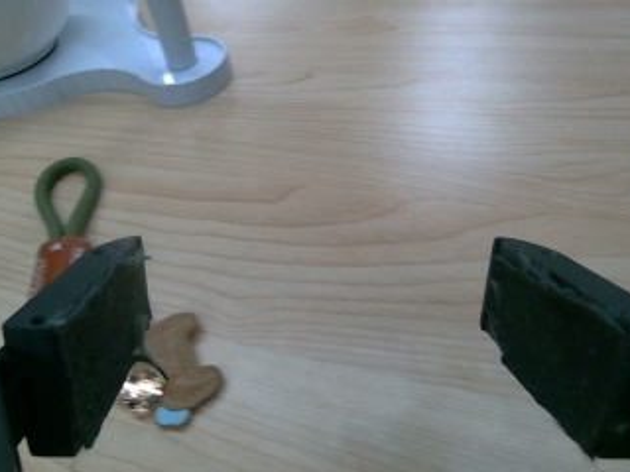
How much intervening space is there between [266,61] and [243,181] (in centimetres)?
11.2

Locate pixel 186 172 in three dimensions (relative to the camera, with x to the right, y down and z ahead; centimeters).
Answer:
(-6.9, -3.4, 22.3)

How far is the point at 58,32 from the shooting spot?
280mm

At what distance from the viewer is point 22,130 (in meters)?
0.255

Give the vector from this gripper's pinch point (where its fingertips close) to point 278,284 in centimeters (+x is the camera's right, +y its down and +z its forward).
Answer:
(-1.5, 1.2, 6.6)

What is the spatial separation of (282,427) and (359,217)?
0.318ft

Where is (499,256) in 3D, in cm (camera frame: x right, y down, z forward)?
(3.6, 0.4, 8.8)

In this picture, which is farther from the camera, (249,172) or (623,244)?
(249,172)

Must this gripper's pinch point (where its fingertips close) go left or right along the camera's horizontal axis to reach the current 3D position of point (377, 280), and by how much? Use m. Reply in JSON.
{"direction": "right", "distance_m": 0.025}

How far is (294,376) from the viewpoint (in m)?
0.154

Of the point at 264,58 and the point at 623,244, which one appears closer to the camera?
the point at 623,244

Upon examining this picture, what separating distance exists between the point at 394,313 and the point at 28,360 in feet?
0.430

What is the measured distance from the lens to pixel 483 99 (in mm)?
246

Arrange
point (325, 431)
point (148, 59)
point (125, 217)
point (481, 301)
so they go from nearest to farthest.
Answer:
point (325, 431)
point (481, 301)
point (125, 217)
point (148, 59)

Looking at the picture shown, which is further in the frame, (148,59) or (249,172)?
(148,59)

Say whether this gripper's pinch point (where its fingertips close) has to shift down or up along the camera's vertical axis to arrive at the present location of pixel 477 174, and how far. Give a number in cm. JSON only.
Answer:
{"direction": "up", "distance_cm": 3.8}

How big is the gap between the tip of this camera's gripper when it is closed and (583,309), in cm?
6.0

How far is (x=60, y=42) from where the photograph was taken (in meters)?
0.295

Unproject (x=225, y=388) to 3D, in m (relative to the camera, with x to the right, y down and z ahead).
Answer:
(-0.033, 0.055, 0.152)

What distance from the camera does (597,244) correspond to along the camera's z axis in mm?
184

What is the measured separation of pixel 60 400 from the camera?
6.2cm

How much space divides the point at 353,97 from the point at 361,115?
1.8 cm

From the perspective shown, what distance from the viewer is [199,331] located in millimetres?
167

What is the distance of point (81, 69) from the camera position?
10.54 inches

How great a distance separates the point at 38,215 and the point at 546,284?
0.745 ft

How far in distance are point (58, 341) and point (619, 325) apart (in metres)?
0.082

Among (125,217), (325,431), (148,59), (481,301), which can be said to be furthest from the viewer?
(148,59)
